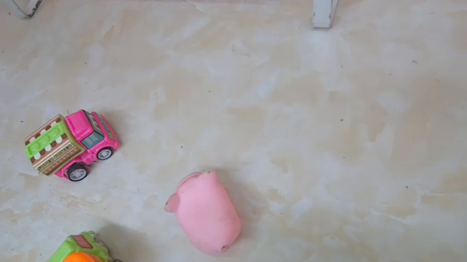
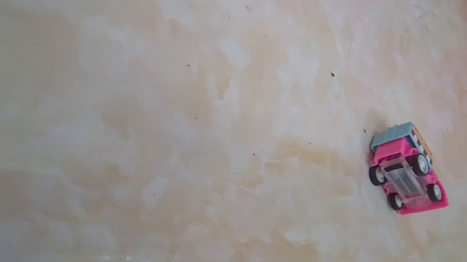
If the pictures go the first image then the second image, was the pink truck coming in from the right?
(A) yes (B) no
B
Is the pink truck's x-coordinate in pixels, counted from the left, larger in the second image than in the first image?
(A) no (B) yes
B
